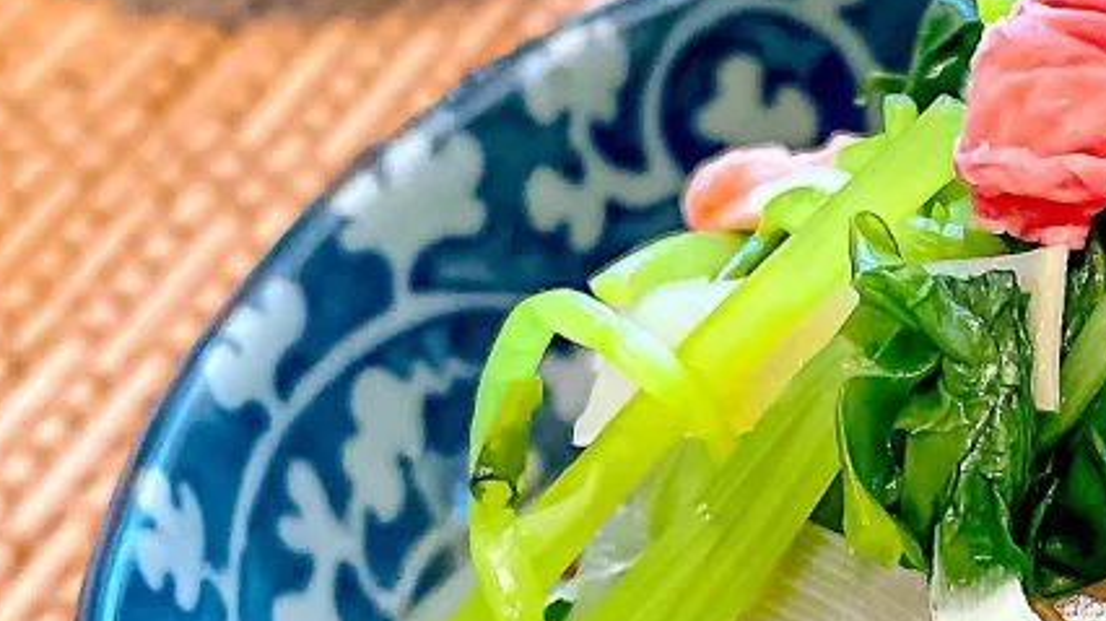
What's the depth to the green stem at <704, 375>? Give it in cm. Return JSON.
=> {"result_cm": 19.0}
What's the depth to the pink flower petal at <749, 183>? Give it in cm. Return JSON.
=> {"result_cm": 21.1}
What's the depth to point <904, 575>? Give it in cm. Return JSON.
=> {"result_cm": 18.2}
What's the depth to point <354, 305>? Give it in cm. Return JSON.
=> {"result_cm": 21.6}
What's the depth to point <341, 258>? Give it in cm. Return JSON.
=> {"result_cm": 21.5}
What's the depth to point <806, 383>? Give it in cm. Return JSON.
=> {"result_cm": 18.5}
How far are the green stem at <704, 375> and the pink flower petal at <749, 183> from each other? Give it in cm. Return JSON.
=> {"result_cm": 2.5}
